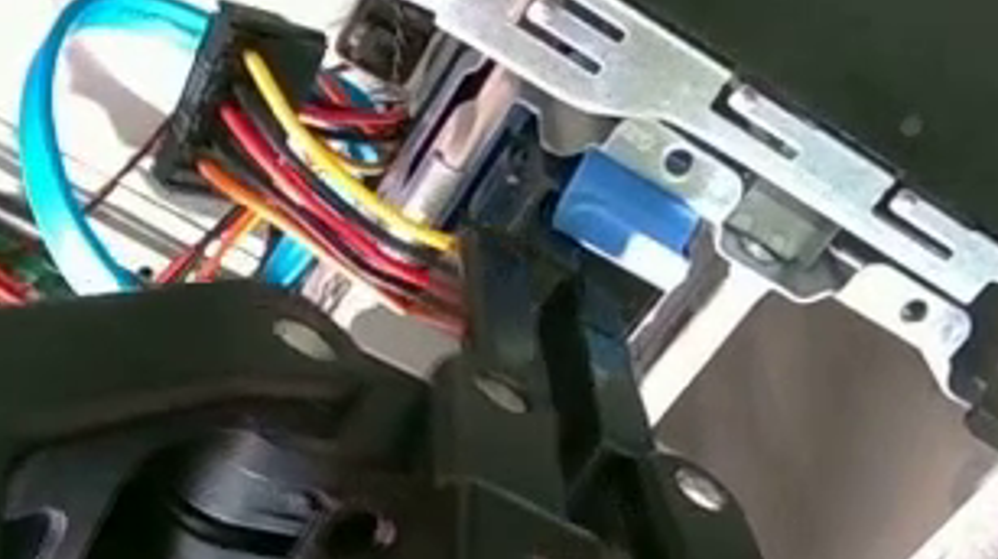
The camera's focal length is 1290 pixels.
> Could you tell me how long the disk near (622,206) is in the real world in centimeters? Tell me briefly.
Around 1.7 cm long.
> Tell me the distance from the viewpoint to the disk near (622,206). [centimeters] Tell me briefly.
15.1 cm.
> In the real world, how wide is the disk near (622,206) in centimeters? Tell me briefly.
About 1.1 cm.
